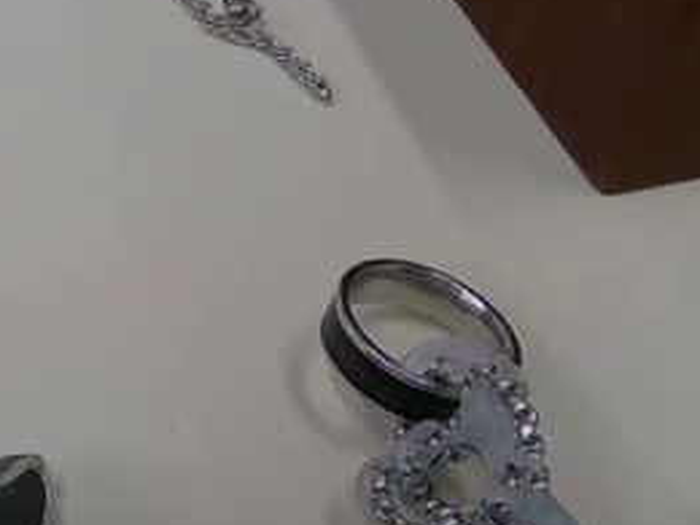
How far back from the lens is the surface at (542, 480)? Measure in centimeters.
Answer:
10.1 centimeters
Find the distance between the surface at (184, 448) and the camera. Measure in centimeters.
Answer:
10.8 centimeters
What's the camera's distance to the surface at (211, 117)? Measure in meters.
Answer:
0.150 meters
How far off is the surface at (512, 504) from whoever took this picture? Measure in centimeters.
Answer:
9.9 centimeters
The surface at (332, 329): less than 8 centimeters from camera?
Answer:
No
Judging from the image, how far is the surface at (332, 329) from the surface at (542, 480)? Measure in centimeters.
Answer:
2.7 centimeters
